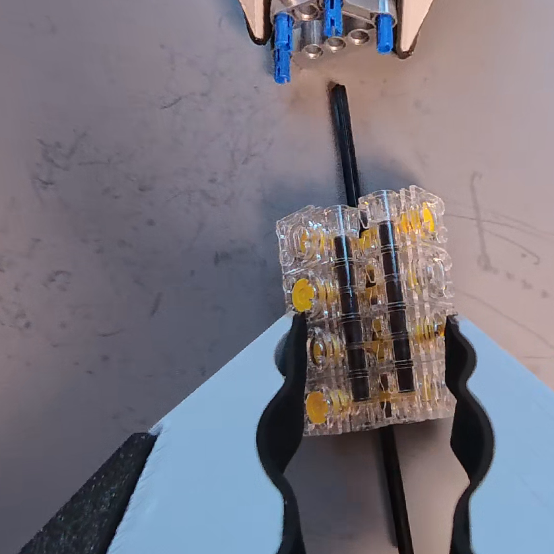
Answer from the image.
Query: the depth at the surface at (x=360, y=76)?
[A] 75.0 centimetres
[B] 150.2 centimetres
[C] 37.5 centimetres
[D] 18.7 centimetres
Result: D
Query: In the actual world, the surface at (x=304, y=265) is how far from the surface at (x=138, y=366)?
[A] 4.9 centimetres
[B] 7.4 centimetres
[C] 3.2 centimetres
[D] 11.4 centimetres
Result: B
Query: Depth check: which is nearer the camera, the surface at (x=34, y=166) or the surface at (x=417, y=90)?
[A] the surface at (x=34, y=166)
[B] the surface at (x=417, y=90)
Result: B
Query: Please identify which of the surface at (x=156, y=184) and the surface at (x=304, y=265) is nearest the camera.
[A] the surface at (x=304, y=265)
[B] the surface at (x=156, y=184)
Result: A
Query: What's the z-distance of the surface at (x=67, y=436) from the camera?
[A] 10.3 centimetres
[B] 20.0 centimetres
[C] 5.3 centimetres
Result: B
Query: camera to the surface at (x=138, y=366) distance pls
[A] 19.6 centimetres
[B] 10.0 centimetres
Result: A
